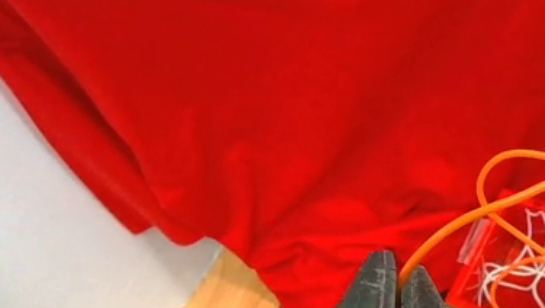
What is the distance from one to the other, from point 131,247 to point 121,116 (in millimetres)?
170

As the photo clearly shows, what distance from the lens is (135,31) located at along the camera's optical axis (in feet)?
1.448

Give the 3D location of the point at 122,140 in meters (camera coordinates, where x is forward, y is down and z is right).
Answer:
(0.503, -0.009, -0.108)

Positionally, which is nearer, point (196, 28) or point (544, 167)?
point (196, 28)

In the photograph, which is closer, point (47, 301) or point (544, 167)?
point (544, 167)

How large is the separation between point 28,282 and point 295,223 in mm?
226

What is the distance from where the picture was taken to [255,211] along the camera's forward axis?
592 millimetres

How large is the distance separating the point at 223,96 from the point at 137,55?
0.068 m

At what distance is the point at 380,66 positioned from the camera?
45.9cm

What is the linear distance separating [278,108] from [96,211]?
18.9cm

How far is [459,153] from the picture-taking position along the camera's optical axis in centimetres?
53.1

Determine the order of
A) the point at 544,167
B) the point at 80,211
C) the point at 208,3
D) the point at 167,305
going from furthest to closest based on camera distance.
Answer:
the point at 167,305
the point at 80,211
the point at 544,167
the point at 208,3

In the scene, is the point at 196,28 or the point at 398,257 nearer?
the point at 196,28

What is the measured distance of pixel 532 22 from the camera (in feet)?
1.337

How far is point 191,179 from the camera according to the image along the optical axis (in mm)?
542

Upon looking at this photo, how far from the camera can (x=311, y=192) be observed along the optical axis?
59.2 centimetres

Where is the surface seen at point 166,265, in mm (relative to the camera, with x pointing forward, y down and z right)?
(653, 112, -102)

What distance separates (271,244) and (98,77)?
229 millimetres

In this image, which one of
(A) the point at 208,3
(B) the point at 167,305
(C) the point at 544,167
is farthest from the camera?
(B) the point at 167,305

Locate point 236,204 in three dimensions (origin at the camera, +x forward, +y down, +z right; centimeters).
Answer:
(58.1, 4.6, -3.0)

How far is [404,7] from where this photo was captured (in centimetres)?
41.1

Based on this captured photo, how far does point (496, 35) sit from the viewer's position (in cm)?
42.6

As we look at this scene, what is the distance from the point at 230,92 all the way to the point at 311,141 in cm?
8.4
